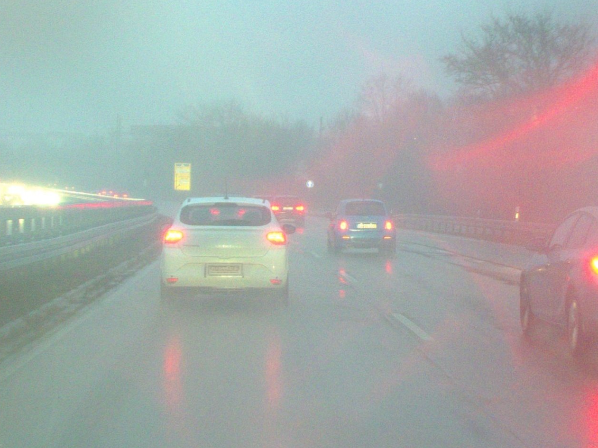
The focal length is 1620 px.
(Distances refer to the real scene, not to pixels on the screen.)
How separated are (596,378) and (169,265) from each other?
7649 mm

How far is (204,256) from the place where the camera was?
67.5 ft

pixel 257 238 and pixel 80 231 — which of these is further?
pixel 80 231

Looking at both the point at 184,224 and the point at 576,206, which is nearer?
the point at 576,206

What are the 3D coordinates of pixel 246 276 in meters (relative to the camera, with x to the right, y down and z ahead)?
(-0.66, 0.66, 20.44)

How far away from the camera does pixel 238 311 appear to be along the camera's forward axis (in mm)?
20441

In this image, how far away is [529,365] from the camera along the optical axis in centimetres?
1442

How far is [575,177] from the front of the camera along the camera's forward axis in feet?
47.4

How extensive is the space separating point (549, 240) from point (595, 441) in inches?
70.3

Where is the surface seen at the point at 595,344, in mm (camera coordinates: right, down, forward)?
(2578, 1039, 14138)

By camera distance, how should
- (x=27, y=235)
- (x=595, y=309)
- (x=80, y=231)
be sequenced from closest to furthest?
(x=595, y=309), (x=27, y=235), (x=80, y=231)

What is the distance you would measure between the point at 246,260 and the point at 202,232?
66 cm

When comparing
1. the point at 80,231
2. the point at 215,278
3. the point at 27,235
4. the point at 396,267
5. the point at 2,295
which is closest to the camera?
the point at 215,278

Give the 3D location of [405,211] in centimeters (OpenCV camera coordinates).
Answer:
(274, -32, 4174)

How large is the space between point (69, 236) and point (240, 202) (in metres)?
10.1

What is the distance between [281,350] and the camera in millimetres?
20528

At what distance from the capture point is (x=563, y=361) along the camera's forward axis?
14435 mm

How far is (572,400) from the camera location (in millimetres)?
14253

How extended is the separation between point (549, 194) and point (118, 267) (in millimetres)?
7714

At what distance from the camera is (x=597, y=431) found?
1419 centimetres

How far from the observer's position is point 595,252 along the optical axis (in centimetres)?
1423

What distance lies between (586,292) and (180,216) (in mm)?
7352

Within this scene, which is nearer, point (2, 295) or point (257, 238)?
point (257, 238)
